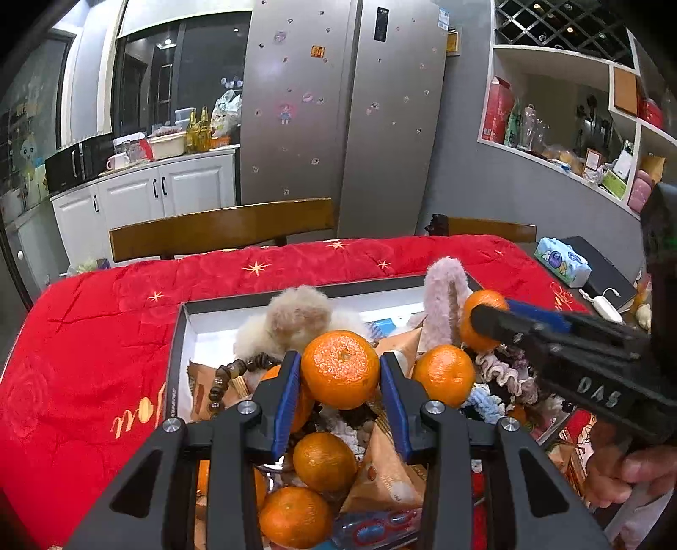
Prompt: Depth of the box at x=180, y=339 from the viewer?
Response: Approx. 0.177 metres.

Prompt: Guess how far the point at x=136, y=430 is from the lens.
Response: Approx. 0.130 metres.

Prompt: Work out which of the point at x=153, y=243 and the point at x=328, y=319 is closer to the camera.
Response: The point at x=328, y=319.

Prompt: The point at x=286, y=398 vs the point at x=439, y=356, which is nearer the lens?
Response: The point at x=286, y=398.

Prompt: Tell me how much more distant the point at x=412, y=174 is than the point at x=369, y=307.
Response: Approx. 0.875 metres.

